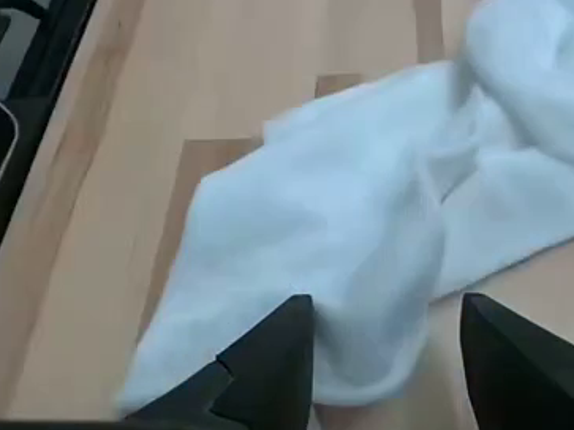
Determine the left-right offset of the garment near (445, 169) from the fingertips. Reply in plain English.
For the garment near (445, 169): 1.9 centimeters right.
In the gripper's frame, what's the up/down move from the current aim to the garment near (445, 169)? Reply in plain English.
It's 2.3 centimeters up.
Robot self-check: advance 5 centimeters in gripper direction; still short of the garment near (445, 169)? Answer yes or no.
No
